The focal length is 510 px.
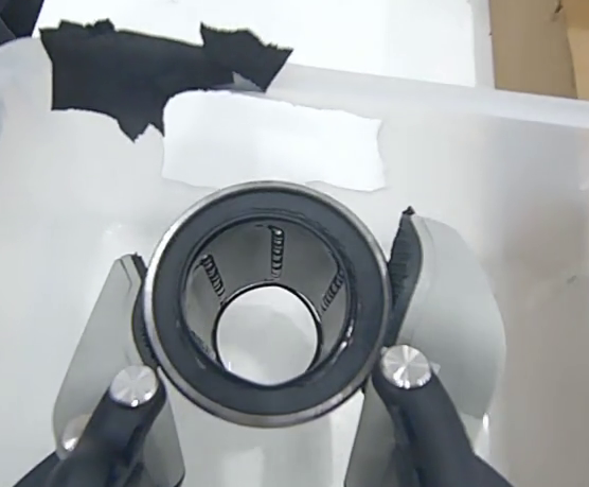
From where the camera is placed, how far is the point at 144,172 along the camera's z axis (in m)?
0.188

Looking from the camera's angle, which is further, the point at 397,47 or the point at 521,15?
the point at 397,47

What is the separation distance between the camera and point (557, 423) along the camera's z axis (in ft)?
0.543

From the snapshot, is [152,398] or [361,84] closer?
[152,398]

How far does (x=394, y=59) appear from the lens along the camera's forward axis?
0.271 metres

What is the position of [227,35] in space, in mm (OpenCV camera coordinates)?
(-19, -54, 133)

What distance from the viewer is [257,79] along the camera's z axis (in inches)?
5.51

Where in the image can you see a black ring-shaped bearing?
(369, 313)

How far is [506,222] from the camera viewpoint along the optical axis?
0.197 m

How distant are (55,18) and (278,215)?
0.227 meters

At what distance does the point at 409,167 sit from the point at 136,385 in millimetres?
117

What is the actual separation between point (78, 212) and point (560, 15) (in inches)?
8.49

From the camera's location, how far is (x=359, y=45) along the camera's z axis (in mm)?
274

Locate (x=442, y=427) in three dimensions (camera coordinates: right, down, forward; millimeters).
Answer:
(23, 29, 79)

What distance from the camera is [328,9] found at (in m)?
0.281

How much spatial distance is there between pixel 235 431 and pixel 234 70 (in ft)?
0.442

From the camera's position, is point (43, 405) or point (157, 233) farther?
point (157, 233)

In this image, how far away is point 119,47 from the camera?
0.135m
